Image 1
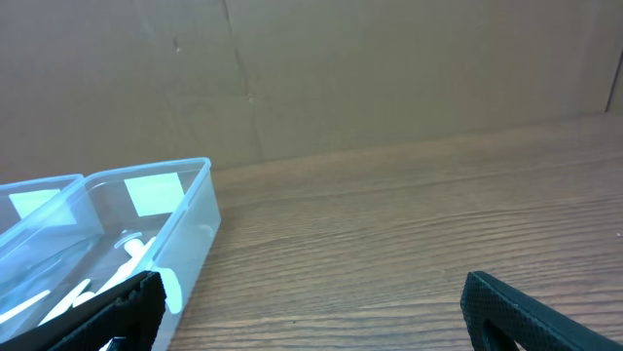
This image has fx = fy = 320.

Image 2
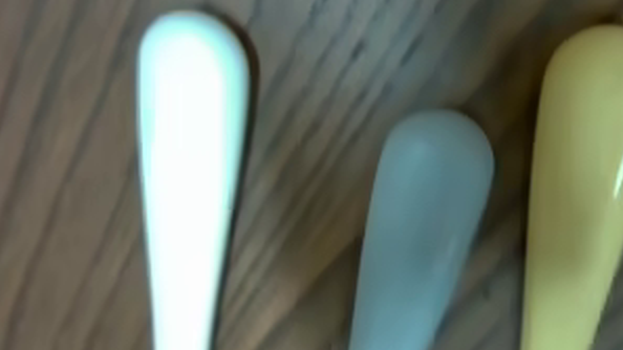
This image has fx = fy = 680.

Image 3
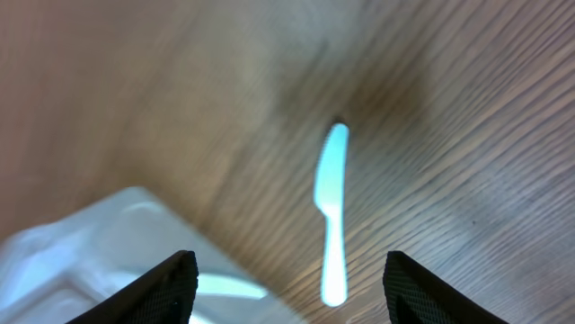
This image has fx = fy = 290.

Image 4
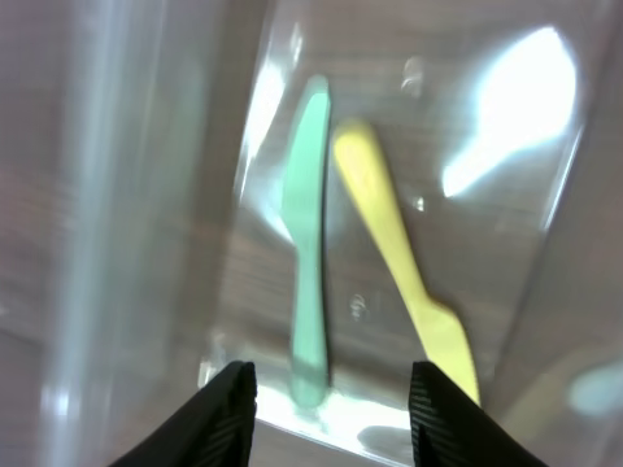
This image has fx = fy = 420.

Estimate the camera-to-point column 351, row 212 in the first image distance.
438 millimetres
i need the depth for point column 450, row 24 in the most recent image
200 millimetres
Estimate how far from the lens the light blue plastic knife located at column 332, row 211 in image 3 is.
252 millimetres
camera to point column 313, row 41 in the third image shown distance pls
213 millimetres
